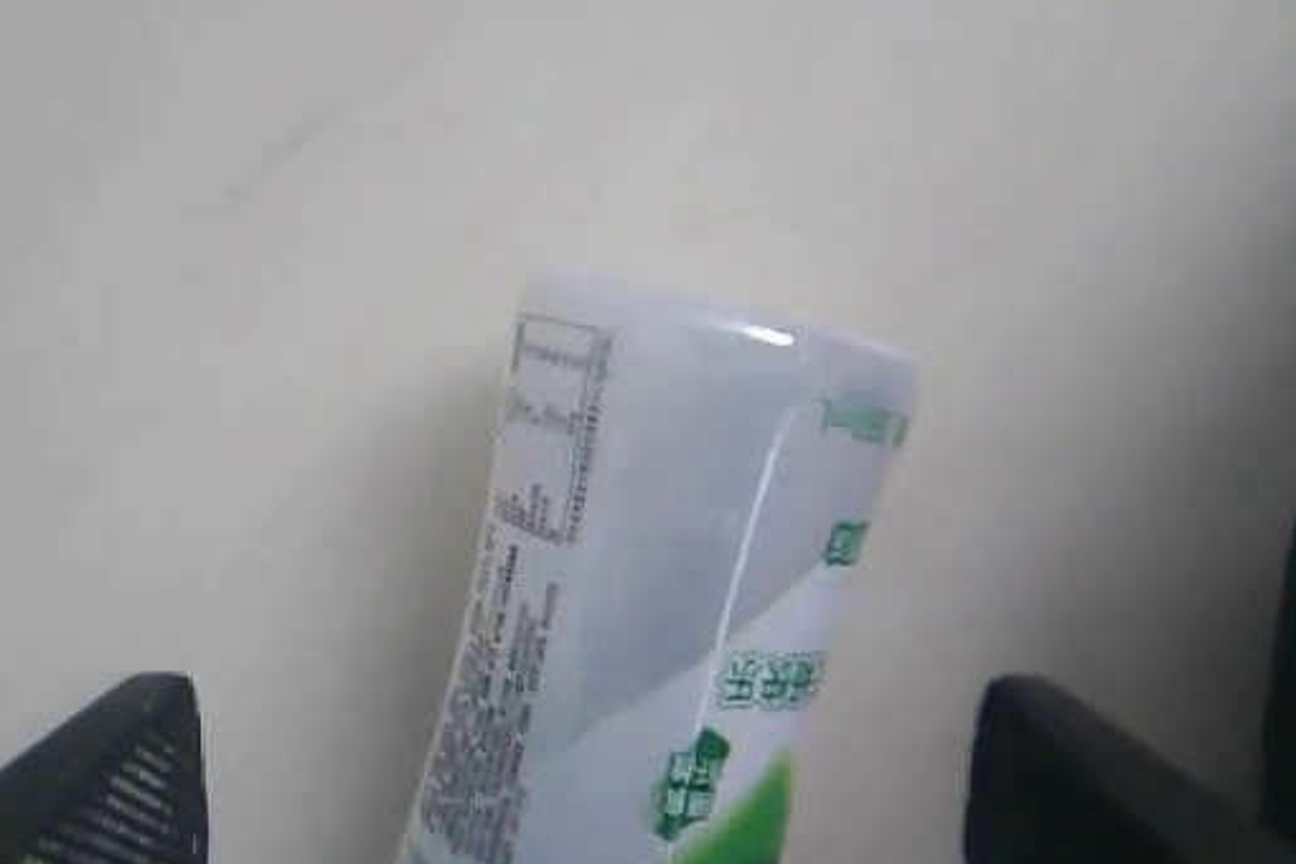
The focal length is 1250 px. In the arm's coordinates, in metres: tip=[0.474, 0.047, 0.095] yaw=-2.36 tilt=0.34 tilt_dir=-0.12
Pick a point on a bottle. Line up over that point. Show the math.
Bottle: pixel (639, 623)
Spot straight below the gripper: (668, 630)
Error right in the image ≈ -0.004 m
Error up in the image ≈ 0.001 m
Image right, in the arm's axes = (cos(yaw), sin(yaw)) = (cos(-2.36), sin(-2.36)) = (-0.710, -0.704)
Image up, in the arm's axes = (-sin(yaw), cos(yaw)) = (0.704, -0.710)
Move = error right × image right + error up × image up = -0.004 × (-0.710, -0.704) + 0.001 × (0.704, -0.710) = (0.004, 0.002) m
New position = tip + move = (0.474, 0.047) + (0.004, 0.002) = (0.478, 0.049) m
Distance to move = √(0.004² + 0.002²) = 0.004 m
Lined up before moving (within 0.02 m)? 0.004 < 0.02, so yes
